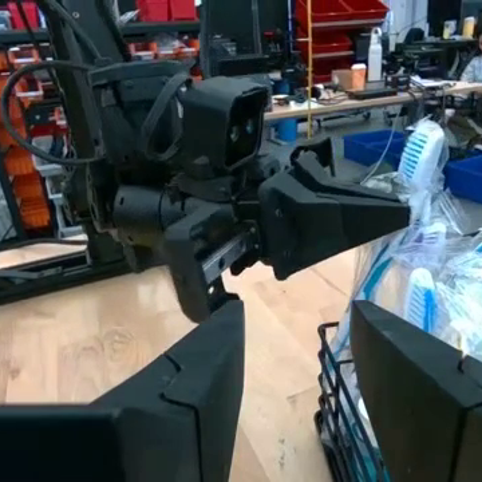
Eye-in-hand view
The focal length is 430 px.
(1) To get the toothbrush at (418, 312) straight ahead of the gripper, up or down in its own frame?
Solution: Down.
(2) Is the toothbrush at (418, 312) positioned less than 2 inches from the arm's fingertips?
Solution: No.
